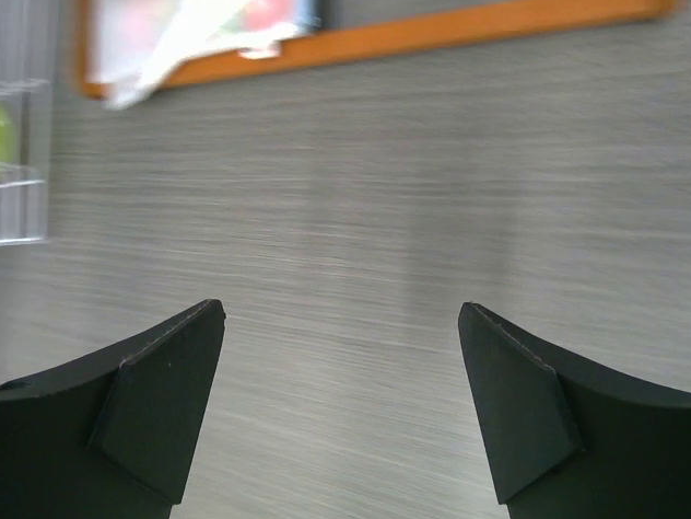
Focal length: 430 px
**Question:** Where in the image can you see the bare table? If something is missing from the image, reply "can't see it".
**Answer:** 346,215

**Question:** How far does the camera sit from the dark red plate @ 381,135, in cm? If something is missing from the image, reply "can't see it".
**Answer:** can't see it

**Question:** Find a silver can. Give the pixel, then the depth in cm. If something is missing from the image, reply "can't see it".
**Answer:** can't see it

